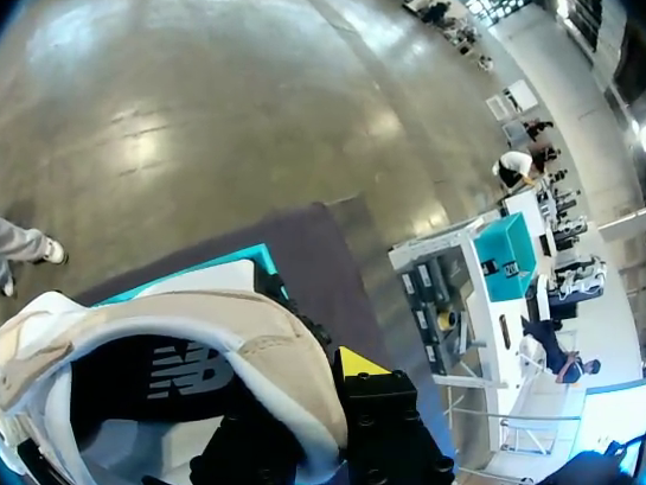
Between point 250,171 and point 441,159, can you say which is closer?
point 250,171

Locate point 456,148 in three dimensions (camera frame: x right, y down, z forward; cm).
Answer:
(173.0, -124.2, 275.3)

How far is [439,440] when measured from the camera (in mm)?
489

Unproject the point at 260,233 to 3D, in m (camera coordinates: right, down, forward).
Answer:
(-0.106, -0.017, 0.412)

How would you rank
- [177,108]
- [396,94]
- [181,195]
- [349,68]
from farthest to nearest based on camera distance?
[396,94] > [349,68] > [177,108] > [181,195]

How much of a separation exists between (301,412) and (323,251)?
0.403 metres

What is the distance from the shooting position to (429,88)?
3.010 metres

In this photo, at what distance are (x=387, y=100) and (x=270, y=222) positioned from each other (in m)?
2.448

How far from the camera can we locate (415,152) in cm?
218.0

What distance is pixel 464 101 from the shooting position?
12.273ft

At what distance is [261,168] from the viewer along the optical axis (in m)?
1.356

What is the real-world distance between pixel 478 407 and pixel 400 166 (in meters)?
2.549

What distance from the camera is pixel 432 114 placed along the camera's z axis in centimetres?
269.4

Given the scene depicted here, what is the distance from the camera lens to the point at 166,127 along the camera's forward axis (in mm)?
1122

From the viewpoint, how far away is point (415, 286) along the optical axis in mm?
1139

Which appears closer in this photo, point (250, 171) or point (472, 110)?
point (250, 171)

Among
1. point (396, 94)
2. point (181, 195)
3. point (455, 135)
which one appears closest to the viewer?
point (181, 195)

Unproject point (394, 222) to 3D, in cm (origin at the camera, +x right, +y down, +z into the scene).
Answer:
(51.4, -14.9, 175.6)

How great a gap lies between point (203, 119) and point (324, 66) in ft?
4.426

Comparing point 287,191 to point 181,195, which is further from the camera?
point 287,191

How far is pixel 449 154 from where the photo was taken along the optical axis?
2.568 meters

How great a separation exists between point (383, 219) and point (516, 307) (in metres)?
1.051

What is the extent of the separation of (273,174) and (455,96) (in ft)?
13.792
